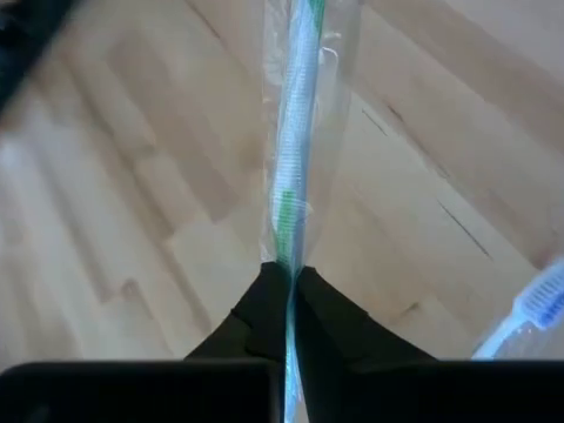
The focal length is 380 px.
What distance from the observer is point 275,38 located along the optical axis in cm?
27.4

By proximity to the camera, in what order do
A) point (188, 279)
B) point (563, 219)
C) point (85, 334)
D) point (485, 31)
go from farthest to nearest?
point (85, 334) → point (188, 279) → point (485, 31) → point (563, 219)

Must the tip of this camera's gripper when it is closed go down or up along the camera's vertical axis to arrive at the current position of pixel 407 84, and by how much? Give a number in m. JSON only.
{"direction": "up", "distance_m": 0.096}

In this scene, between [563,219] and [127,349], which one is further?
[127,349]

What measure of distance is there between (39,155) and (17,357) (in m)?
0.204

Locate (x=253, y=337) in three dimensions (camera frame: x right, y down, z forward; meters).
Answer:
(-0.005, 0.022, 0.064)

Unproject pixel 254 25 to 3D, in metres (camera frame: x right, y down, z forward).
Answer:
(-0.021, -0.139, 0.283)

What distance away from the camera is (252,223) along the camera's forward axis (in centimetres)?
26.3

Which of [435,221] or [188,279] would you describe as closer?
[435,221]

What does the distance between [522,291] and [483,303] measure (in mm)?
18

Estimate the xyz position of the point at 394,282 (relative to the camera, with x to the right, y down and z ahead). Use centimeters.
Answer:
(6.3, 4.0, 22.1)

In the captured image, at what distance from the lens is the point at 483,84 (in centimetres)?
21.5

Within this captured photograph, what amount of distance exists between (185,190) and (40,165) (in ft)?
0.634

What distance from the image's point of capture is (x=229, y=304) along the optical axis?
26.2 centimetres

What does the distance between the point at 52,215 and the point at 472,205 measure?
1.169 feet

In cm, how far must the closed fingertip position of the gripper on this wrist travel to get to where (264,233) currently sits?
14.9

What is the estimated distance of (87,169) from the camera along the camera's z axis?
340 millimetres

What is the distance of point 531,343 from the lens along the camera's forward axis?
0.191 m

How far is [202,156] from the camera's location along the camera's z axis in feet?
0.944

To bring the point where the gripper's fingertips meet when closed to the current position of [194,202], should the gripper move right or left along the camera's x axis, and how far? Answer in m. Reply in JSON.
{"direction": "left", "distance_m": 0.068}

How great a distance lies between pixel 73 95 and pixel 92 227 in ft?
0.454

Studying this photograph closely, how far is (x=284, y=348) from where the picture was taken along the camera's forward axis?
6.5cm

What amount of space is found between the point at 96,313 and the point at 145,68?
0.216m

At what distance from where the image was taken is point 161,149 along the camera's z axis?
30.6cm

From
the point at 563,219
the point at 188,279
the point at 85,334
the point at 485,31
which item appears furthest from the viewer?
the point at 85,334

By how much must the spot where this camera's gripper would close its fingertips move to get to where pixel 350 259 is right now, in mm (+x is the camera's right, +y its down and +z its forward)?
(39, 9, 123)
